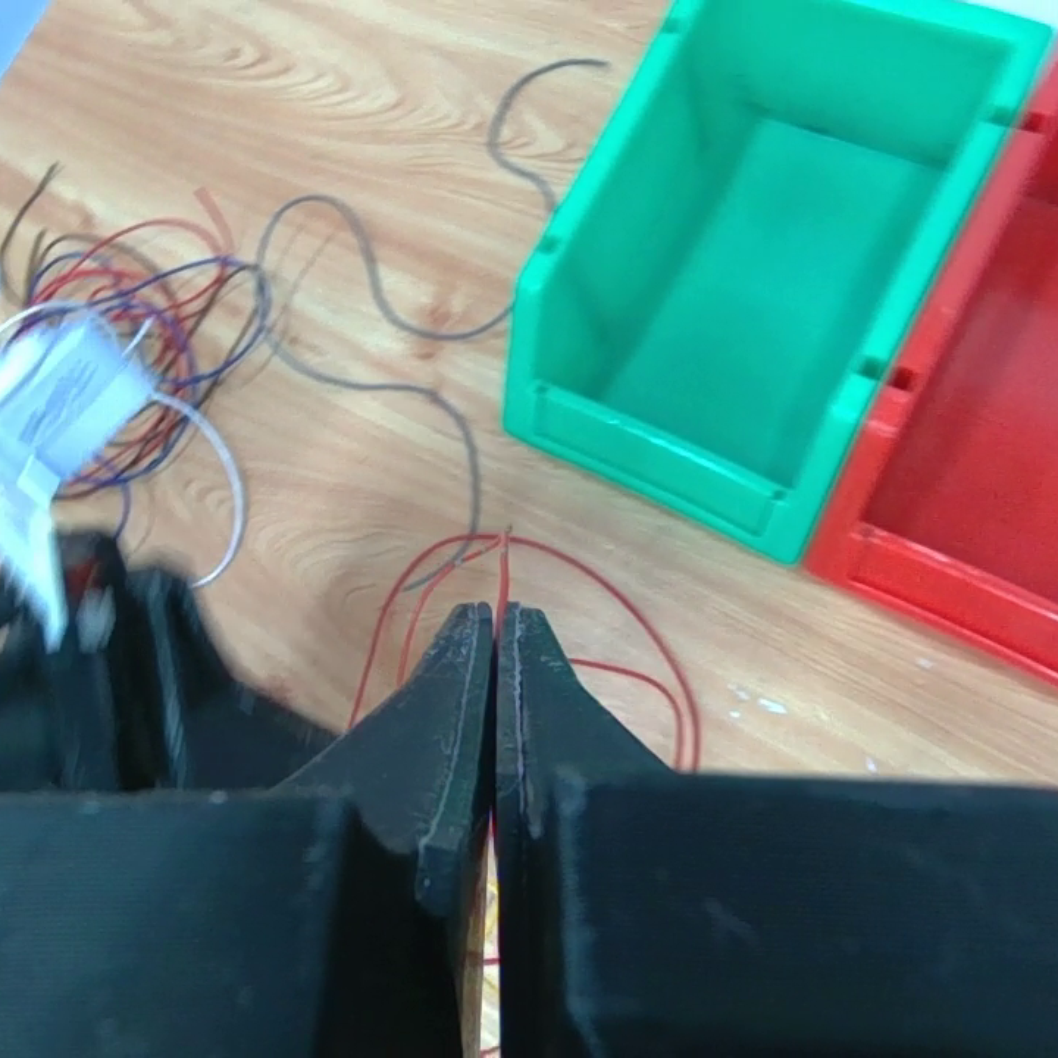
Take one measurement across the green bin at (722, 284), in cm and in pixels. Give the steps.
Actual size ~ 11.8 cm
Opposite edges: (600, 141), (922, 300)
Apparent size = sqrt((922 - 600)**2 + (300 - 141)**2) = 359 px
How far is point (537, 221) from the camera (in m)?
0.412
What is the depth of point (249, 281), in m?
0.449
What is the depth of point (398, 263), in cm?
42.8
